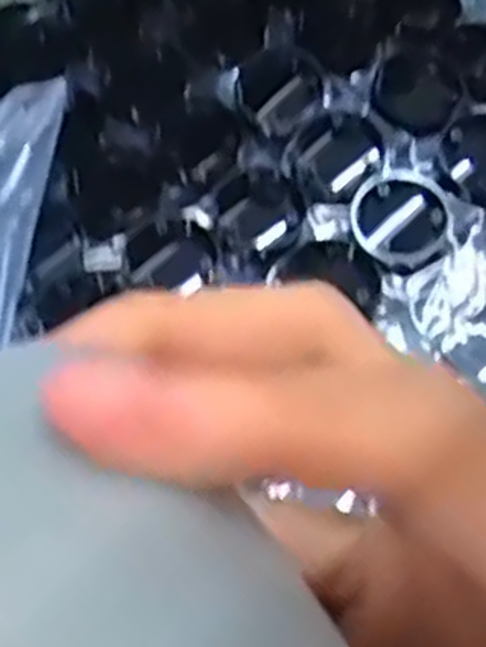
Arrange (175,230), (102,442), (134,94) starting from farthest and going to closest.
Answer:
1. (134,94)
2. (175,230)
3. (102,442)

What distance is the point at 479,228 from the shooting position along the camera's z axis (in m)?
0.324

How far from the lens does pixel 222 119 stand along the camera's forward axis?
0.342 m

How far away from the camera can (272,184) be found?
0.326 metres

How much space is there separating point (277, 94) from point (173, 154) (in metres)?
0.042

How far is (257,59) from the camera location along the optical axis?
351mm

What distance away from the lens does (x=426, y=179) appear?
32.5 centimetres

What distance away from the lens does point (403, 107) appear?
1.097 feet

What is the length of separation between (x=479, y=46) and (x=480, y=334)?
110 mm

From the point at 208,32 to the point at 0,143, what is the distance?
10.6 centimetres

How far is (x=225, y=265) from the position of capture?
1.042 ft

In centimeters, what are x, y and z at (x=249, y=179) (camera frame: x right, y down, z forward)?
(0.2, -4.6, 32.5)

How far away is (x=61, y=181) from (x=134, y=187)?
0.91 inches

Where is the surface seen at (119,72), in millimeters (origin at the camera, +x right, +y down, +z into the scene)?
(-43, -88, 353)

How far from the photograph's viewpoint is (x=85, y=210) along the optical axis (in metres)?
0.318

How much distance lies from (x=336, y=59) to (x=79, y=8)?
9.3 cm

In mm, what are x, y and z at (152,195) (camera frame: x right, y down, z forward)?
(-29, -41, 321)

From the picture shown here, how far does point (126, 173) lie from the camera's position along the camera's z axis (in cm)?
32.3

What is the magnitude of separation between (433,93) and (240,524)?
0.809 ft

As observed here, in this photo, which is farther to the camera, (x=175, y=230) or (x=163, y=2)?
(x=163, y=2)

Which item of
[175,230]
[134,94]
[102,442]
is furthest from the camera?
[134,94]

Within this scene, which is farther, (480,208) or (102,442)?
(480,208)
